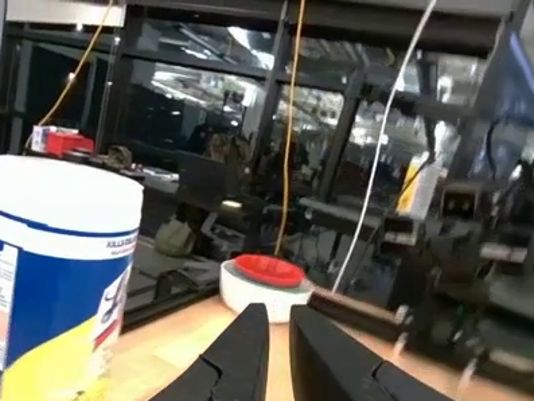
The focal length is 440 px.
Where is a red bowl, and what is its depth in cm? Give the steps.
Pixel: (272, 271)
Endpoints: (234, 262), (303, 279)
Apparent size = sqrt((303 - 234)**2 + (279 - 262)**2) = 71 px
Actual size ~ 12.0 cm
Distance from the camera = focal length * actual size / apparent size = 440 * 12.0 / 71 = 74.4 cm
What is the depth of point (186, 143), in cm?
406.6
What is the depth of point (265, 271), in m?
0.743
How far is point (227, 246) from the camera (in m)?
3.411
